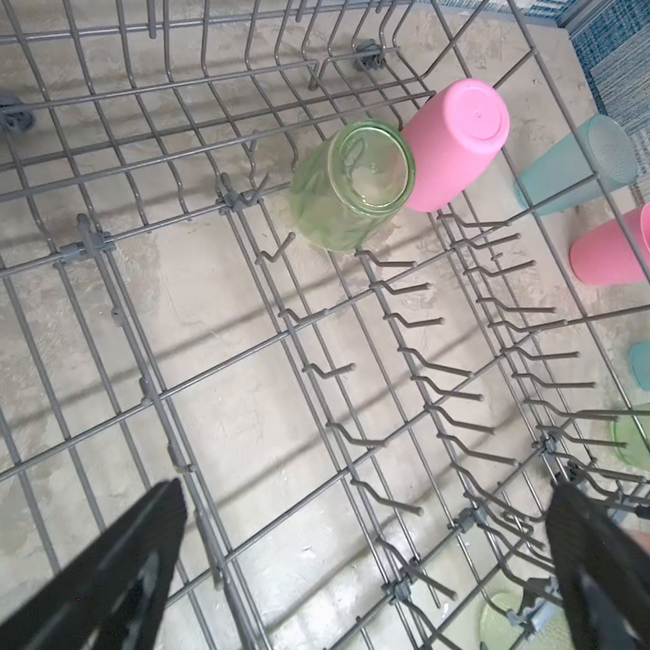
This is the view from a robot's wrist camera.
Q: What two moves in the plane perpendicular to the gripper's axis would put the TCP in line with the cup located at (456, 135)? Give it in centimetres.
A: 7.0cm to the right, then 3.5cm up
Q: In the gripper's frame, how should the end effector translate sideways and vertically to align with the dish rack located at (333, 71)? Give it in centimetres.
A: 2.8cm to the left, then 6.8cm up
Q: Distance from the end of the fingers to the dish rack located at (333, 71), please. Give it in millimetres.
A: 437mm
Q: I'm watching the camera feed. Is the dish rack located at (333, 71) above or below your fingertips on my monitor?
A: above
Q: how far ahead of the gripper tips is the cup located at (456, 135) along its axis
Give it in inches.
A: 9.8in
